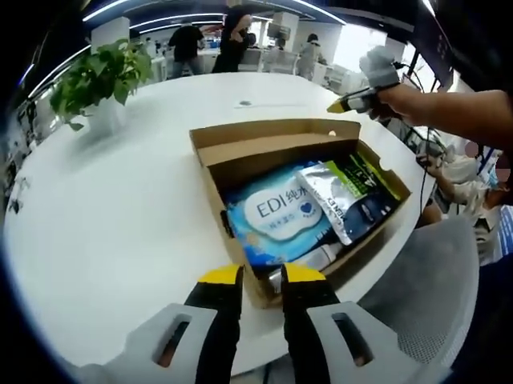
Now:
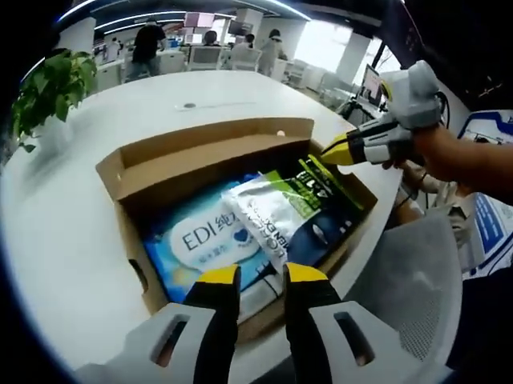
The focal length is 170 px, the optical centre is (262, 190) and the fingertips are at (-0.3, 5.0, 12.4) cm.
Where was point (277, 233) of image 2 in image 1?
[335, 206]
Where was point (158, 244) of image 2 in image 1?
[231, 211]
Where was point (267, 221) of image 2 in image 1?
[328, 196]
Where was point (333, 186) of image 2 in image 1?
[376, 179]
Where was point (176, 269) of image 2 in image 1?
[248, 232]
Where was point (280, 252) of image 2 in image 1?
[338, 221]
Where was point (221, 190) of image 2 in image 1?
[290, 171]
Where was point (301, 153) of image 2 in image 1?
[351, 150]
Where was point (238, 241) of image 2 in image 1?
[303, 212]
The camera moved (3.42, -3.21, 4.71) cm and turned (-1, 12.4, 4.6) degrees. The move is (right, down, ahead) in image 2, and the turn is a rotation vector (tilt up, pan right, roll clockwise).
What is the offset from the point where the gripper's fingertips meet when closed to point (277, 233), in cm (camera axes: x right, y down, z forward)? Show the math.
Same point in image 1: (335, 206)
Lens distortion: small
Without the rotation = (335, 206) rotated by (1, -12.4, -4.6) degrees = (295, 198)
Parallax in y = 198 - 233 = -35 px
Pixels from centre = 198 - 190 = 8 px
Depth = (focal length * move down - pixels from centre * move ahead) / parallax = (170 * (-3.21) - 8 * 4.71) / (-35) = (-545.7 - 37.68) / (-35) = -583.38 / (-35) = 16.7 cm
Right of the camera = (x - centre x) * depth / focal length = (277 - 262) * 16.7 / 170 = 1.5 cm
Down from the camera = (y - centre y) * depth / focal length = (233 - 190) * 16.7 / 170 = 4.2 cm
From the fingertips = (right, down, depth) - fingertips = (1.5, 4.2, 16.7) - (-0.3, 5.0, 12.4) = (1.8, -0.8, 4.3) cm
Between the fingers? no
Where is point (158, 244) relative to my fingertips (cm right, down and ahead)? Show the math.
Same point in image 1: (231, 211)
Lens distortion: too large to triangulate
Estimated depth ≈ 15.5 cm
Right of the camera ≈ -11.6 cm
Down from the camera ≈ 6.0 cm
From the fingertips = (right, down, depth) - fingertips = (-11.6, 6.0, 15.5) - (-0.3, 5.0, 12.4) = (-11.3, 1.0, 3.1) cm
Between the fingers? no
